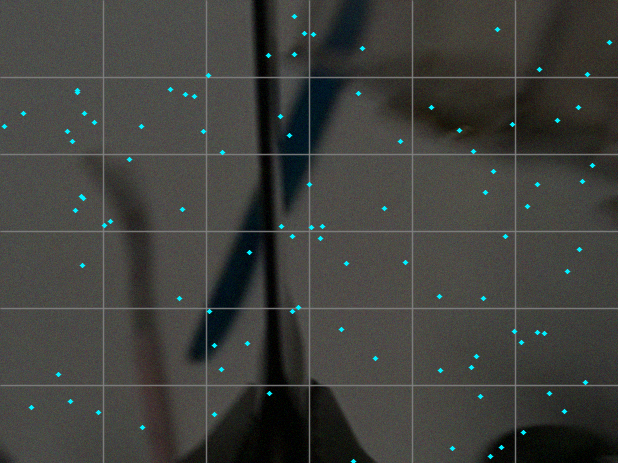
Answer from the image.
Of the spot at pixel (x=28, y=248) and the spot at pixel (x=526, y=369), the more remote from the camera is the spot at pixel (x=28, y=248).
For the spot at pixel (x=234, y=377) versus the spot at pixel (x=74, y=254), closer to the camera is the spot at pixel (x=234, y=377).
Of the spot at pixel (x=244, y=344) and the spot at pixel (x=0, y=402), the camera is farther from the spot at pixel (x=0, y=402).
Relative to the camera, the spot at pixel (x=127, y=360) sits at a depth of 0.417 m.
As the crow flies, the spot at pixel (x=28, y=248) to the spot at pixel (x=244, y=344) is 0.218 m.
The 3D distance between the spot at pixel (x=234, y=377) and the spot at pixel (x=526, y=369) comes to 0.159 m.
